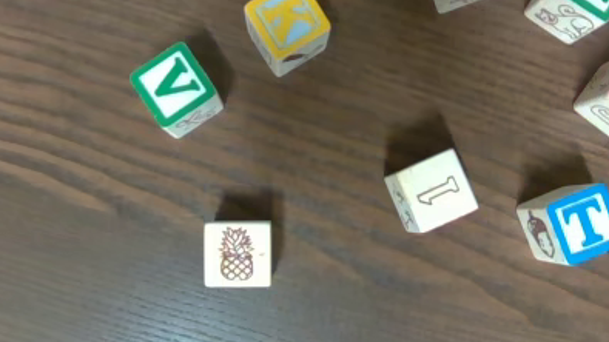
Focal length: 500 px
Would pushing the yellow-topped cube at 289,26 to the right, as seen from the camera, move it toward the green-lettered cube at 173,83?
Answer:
no
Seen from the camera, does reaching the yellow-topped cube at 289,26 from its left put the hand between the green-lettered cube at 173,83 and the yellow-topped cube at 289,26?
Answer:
yes
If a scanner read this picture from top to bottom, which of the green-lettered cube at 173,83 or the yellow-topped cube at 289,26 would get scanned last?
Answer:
the green-lettered cube
